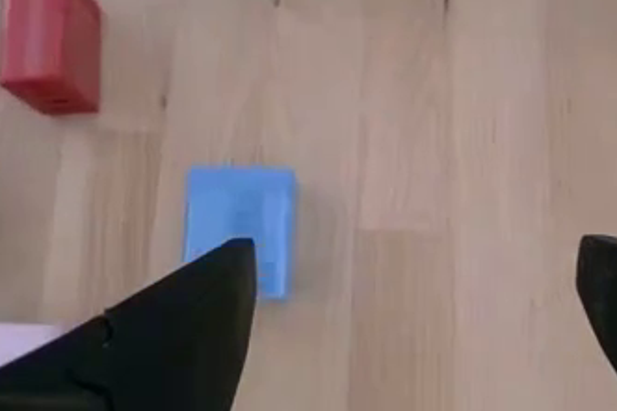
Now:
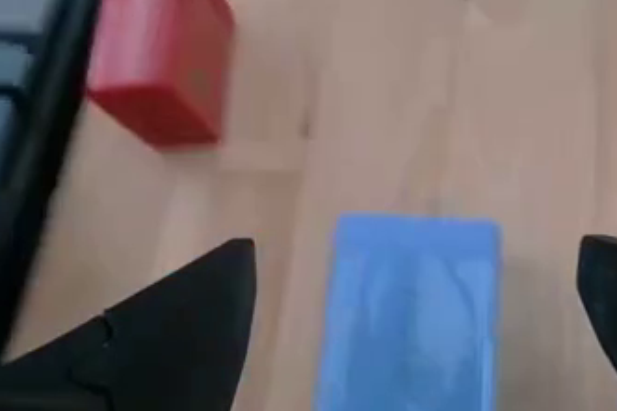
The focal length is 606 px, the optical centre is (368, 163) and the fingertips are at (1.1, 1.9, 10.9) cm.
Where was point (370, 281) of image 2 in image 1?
[214, 212]
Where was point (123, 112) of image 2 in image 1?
[24, 95]
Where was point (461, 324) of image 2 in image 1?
[269, 233]
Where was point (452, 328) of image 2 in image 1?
[264, 235]
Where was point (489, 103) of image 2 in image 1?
[292, 84]
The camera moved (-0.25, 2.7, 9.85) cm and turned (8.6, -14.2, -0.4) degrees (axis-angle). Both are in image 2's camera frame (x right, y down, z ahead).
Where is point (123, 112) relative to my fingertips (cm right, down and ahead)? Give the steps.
Match in image 1: (24, 95)
Lens distortion: small
With the camera's turn undone = (24, 95) rotated by (-8.6, 14.2, 0.4) degrees = (203, 187)
Disparity in x = 203 - 123 = 80 px
Pixels from centre = 203 - 368 = -165 px
Depth = (focal length * move right - pixels from centre * move ahead) / disparity = (606 * (-0.25) - (-165) * 9.85) / 80 = (-151.5 - (-1625.25)) / 80 = 1473.75 / 80 = 18.4 cm
Right of the camera = (x - centre x) * depth / focal length = (123 - 368) * 18.4 / 606 = -7.4 cm
Down from the camera = (y - centre y) * depth / focal length = (112 - 163) * 18.4 / 606 = -1.5 cm
From the fingertips = (right, down, depth) - fingertips = (-7.4, -1.5, 18.4) - (1.1, 1.9, 10.9) = (-8.5, -3.4, 7.5) cm
Between the fingers? no
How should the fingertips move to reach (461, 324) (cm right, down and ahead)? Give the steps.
Match in image 1: (269, 233)
Lens distortion: small
With the camera's turn undone = (269, 233) rotated by (-8.6, 14.2, 0.4) degrees = (419, 327)
Disparity in x = 419 - 461 = -42 px
Pixels from centre = 419 - 368 = 51 px
Depth = (focal length * move right - pixels from centre * move ahead) / disparity = (606 * (-0.25) - 51 * 9.85) / (-42) = (-151.5 - 502.35) / (-42) = -653.85 / (-42) = 15.6 cm
Right of the camera = (x - centre x) * depth / focal length = (461 - 368) * 15.6 / 606 = 2.4 cm
Down from the camera = (y - centre y) * depth / focal length = (324 - 163) * 15.6 / 606 = 4.1 cm
From the fingertips = (right, down, depth) - fingertips = (2.4, 4.1, 15.6) - (1.1, 1.9, 10.9) = (1.3, 2.2, 4.7) cm
Between the fingers? no
